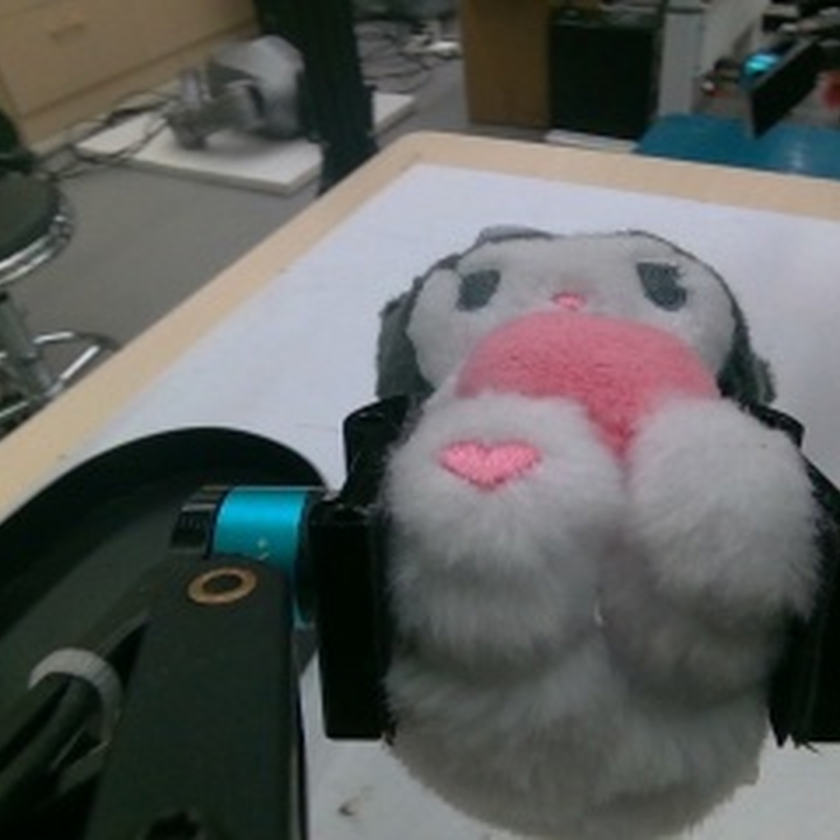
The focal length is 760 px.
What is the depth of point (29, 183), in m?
1.149
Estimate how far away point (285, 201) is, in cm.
209.7
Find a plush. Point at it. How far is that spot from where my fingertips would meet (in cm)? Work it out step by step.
Where the fingertips would meet: at (555, 469), depth ≈ 11.4 cm
Plush: at (607, 516), depth ≈ 6.6 cm
Ahead = object depth - fingertip depth = 6.6 - 11.4 = -4.8 cm
Right of the fingertips ≈ 0.1 cm
Down from the fingertips ≈ 0.1 cm
Straight-line distance = √(ahead² + right² + down²) = √((-4.8)² + 0.1² + 0.1²) = 4.8 cm
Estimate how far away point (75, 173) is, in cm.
232.8
